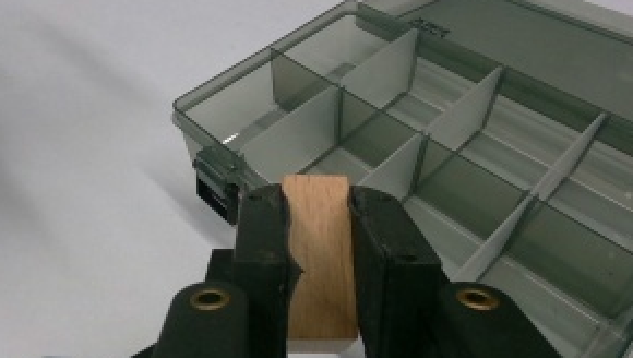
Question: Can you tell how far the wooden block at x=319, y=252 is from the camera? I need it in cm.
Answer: around 9.1 centimetres

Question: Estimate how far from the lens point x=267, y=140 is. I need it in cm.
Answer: around 20.8 centimetres

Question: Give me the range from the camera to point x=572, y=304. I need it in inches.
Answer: around 7.8 inches

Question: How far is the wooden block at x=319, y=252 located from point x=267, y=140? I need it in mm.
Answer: around 123 millimetres

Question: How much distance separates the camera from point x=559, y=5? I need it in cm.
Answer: around 33.8 centimetres

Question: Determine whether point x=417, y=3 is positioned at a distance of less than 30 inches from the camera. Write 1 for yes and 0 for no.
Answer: 1

